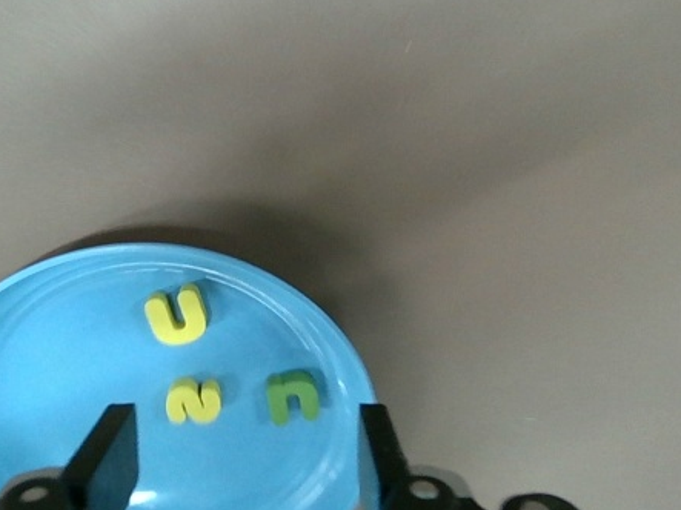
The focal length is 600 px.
Distance from the fingertips to the blue plate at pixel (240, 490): 16.0 centimetres.
